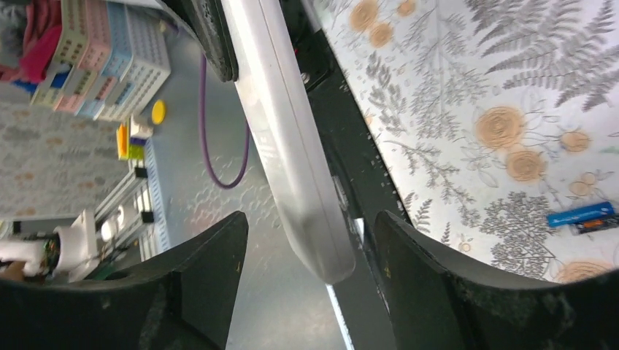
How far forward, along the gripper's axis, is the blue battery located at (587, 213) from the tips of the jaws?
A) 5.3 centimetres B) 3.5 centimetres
A
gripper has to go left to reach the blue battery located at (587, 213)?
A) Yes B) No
B
